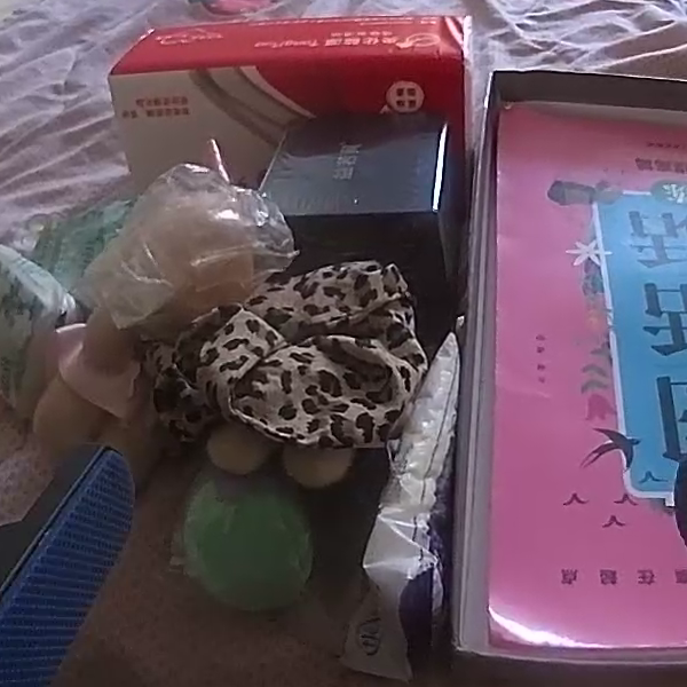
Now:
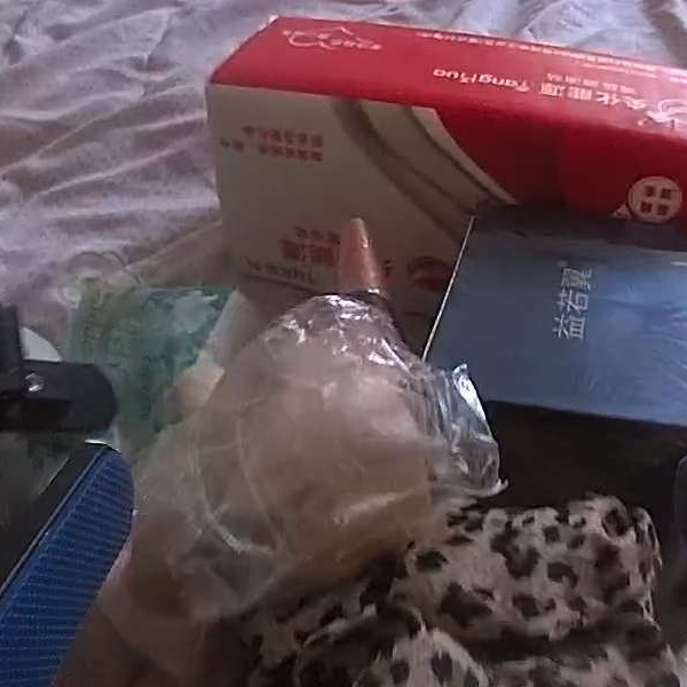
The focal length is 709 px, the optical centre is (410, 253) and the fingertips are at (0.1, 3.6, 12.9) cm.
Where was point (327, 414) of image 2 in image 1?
[185, 210]
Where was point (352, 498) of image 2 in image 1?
[202, 252]
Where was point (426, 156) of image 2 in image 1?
[254, 98]
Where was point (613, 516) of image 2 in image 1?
[369, 266]
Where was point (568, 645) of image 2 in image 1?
[339, 330]
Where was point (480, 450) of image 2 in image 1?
[280, 233]
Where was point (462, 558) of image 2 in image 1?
[275, 296]
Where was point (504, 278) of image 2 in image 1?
[303, 156]
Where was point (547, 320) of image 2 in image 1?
[329, 172]
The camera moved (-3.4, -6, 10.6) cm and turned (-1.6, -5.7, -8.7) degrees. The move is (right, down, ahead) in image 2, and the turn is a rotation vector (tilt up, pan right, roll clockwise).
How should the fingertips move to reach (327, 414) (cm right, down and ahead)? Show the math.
Same point in image 1: (185, 210)
Lens distortion: small
Without the rotation = (185, 210) rotated by (1.6, 5.7, 8.7) degrees = (270, 164)
Disparity in y = 164 - 414 = -250 px
Pixels from centre = 164 - 253 = -89 px
Depth = (focal length · move down - pixels from centre · move ahead) / disparity = (709 · (-6) - (-89) · 10.6) / (-250) = (-4254 - (-943.4)) / (-250) = -3310.6 / (-250) = 13.2 cm
Right of the camera = (x - centre x) · depth / focal length = (327 - 410) · 13.2 / 709 = -1.5 cm
Down from the camera = (y - centre y) · depth / focal length = (414 - 253) · 13.2 / 709 = 3.0 cm
From the fingertips = (right, down, depth) - fingertips = (-1.5, 3.0, 13.2) - (0.1, 3.6, 12.9) = (-1.6, -0.6, 0.3) cm
Between the fingers? yes
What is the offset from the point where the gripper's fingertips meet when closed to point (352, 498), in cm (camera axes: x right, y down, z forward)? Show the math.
Same point in image 1: (202, 252)
Lens distortion: small
Without the rotation = (202, 252) rotated by (1.6, 5.7, 8.7) degrees = (280, 207)
Disparity in y = 207 - 498 = -291 px
Pixels from centre = 207 - 253 = -46 px
Depth = (focal length · move down - pixels from centre · move ahead) / disparity = (709 · (-6) - (-46) · 10.6) / (-291) = (-4254 - (-487.6)) / (-291) = -3766.4 / (-291) = 12.9 cm
Right of the camera ≈ -1.1 cm
Down from the camera ≈ 4.7 cm
From the fingertips = (right, down, depth) - fingertips = (-1.1, 4.7, 12.9) - (0.1, 3.6, 12.9) = (-1.2, 1.1, 0.0) cm
Between the fingers? yes
